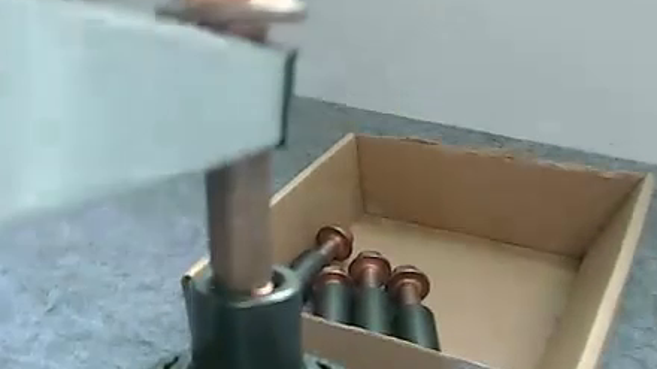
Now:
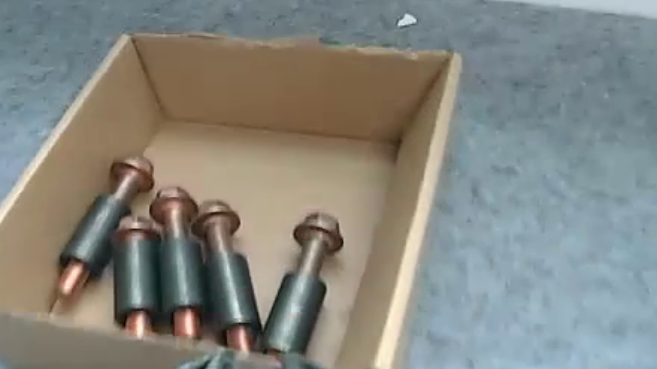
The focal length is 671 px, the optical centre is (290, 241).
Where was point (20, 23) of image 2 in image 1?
hidden
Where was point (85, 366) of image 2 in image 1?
hidden
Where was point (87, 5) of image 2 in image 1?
[303, 130]
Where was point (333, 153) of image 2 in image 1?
[517, 257]
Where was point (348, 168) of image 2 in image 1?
[531, 270]
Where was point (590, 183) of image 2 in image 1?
out of view
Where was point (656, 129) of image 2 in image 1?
out of view
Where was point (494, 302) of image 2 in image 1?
out of view
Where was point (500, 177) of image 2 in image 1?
out of view
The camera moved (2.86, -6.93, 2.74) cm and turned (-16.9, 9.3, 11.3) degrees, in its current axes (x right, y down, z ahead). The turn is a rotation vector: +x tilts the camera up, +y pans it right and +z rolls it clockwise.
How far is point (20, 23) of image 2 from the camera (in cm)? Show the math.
Match in image 1: hidden, so can't triangulate
Depth: about 42.3 cm
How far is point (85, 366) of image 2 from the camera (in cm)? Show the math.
Match in image 1: hidden, so can't triangulate
Depth: about 23.8 cm
